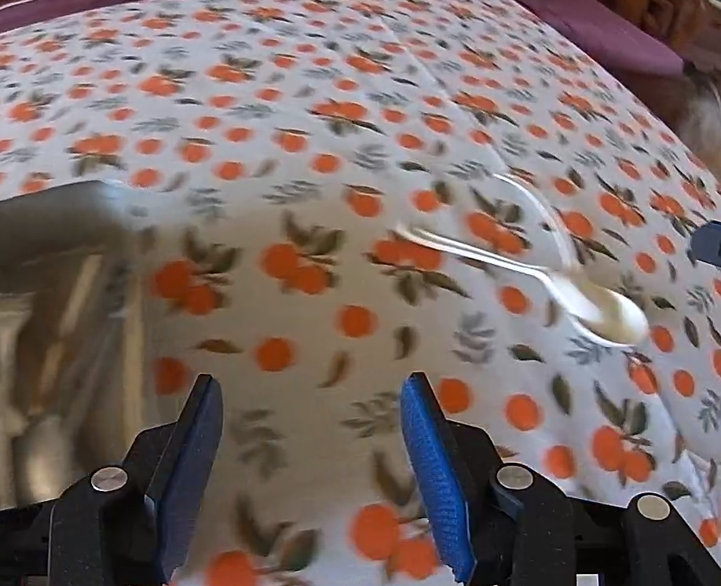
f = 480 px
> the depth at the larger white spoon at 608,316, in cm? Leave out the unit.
27.1
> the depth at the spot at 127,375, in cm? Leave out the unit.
22.8
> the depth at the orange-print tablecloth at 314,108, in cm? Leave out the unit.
39.2
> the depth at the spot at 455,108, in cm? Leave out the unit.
42.1
